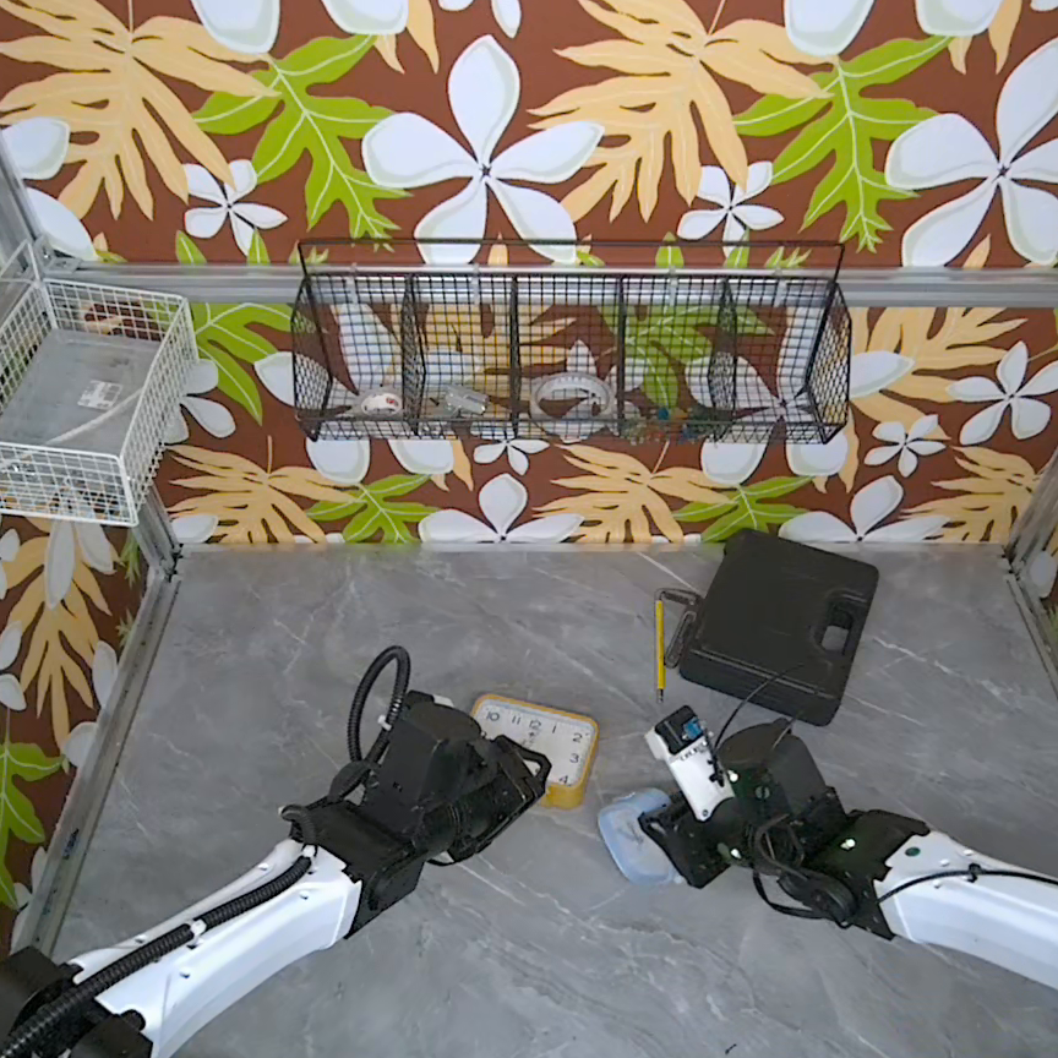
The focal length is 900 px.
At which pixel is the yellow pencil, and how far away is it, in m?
(661, 619), 1.150 m
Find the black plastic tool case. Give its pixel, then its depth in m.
(776, 625), 1.069 m
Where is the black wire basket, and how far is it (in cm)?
(414, 339), 98.1 cm
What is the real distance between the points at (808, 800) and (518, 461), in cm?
64.6
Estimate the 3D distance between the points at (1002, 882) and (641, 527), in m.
0.775
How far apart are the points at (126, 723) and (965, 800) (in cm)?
97.1
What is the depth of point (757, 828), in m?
0.668
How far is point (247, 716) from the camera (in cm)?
105.8
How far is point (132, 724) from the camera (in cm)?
106.4
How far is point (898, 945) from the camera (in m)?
0.892
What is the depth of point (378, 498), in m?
1.209
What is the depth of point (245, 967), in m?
0.515
